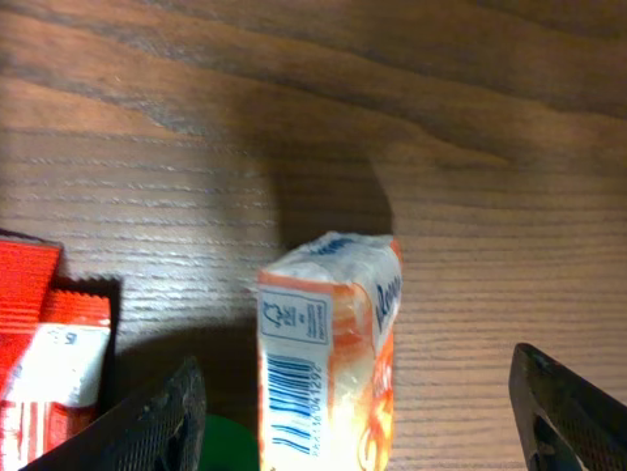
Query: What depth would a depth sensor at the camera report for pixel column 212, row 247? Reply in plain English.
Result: About 14.0 cm from the camera.
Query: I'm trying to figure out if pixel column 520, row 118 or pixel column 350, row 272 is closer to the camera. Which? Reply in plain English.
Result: Should be pixel column 350, row 272.
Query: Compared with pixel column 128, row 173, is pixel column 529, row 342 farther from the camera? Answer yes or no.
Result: Yes
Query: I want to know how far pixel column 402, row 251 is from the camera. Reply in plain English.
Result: 14.6 cm from the camera.
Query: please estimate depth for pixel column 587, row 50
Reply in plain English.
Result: About 13.8 cm from the camera.
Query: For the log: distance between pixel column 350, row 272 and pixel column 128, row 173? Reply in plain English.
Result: Straight line: 8.1 cm.
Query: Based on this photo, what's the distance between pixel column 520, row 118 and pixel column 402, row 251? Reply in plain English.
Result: Around 6.1 cm.
